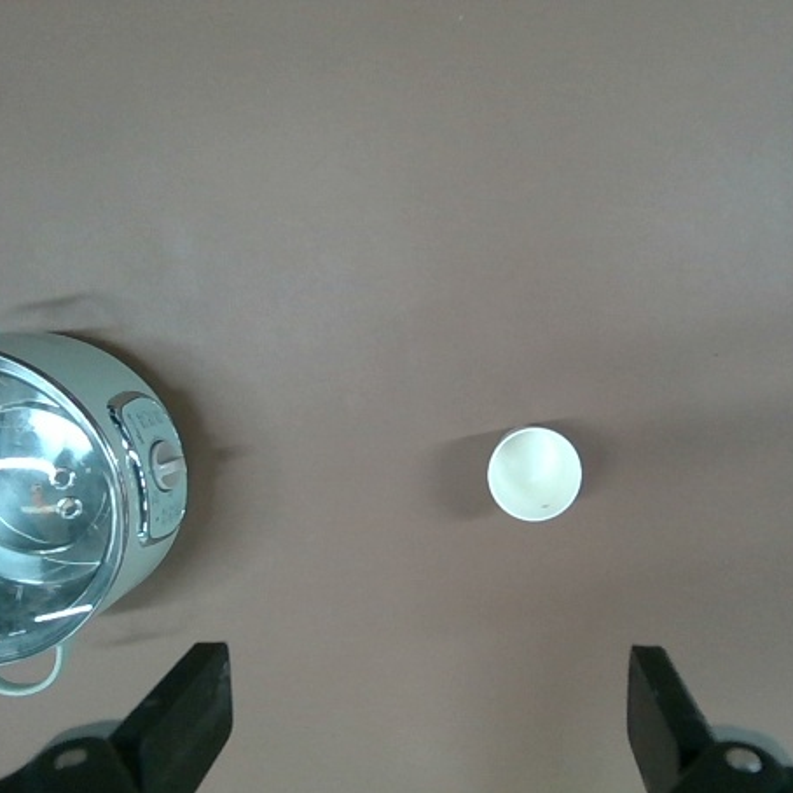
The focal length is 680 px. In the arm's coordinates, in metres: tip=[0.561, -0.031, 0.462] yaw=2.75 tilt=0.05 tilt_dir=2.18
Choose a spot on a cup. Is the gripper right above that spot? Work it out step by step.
Cup: pixel (533, 472)
Where the gripper would land: (438, 436)
Error right in the picture: about 0.084 m
Error up in the picture: about -0.032 m
Picture right, in the arm's axes = (cos(yaw), sin(yaw)) = (cos(2.75), sin(2.75)) = (-0.924, 0.382)
Picture up, in the arm's axes = (-sin(yaw), cos(yaw)) = (-0.382, -0.924)
Move = error right * picture right + error up * picture up = 0.084 * (-0.924, 0.382) + (-0.032) * (-0.382, -0.924) = (-0.065, 0.062) m
Goal = tip + move = (0.561, -0.031) + (-0.065, 0.062) = (0.496, 0.031) m
Distance to move = sqrt((-0.065)^2 + 0.062^2) = 0.090 m
Lined up (within 0.02 m)? 0.090 >= 0.02, so no
